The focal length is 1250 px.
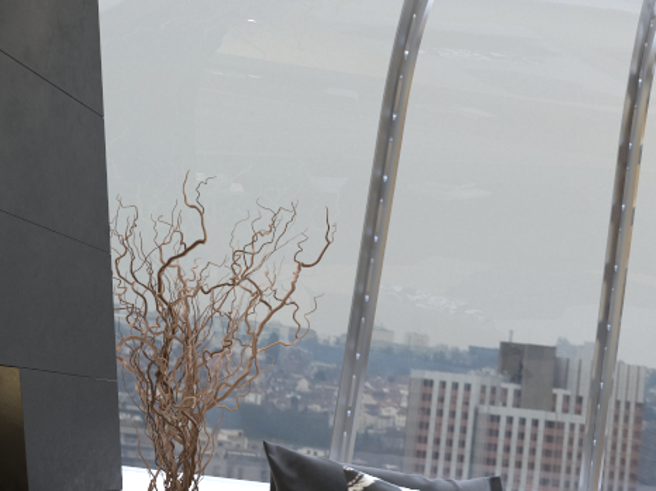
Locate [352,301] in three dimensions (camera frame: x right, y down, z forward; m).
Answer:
(0.12, 0.28, 6.28)

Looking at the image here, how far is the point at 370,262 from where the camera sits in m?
6.18

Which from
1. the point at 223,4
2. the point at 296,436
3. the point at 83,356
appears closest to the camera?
the point at 83,356

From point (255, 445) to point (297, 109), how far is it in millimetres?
1725

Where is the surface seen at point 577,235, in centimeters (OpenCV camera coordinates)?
(123, -5, 632)

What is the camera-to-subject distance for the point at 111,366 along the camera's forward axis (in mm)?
4400

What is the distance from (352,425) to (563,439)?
116cm

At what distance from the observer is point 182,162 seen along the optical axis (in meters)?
6.09

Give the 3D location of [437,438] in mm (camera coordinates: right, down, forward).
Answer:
(554, 988, 6440)

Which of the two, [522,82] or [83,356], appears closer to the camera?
[83,356]

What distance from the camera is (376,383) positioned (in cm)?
637

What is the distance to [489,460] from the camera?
255 inches

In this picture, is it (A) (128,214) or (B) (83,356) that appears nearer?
(B) (83,356)

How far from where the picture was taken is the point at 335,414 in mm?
6372

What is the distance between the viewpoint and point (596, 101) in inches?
244

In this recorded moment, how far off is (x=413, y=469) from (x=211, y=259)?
59.4 inches

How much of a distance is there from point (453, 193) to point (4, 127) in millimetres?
3128

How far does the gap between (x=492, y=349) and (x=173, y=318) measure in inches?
78.0

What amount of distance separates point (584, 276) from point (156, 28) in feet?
8.01

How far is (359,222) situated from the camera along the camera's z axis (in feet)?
20.4

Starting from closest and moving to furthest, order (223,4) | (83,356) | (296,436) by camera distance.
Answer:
(83,356), (223,4), (296,436)

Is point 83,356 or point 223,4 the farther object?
point 223,4

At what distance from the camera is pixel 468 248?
6282mm
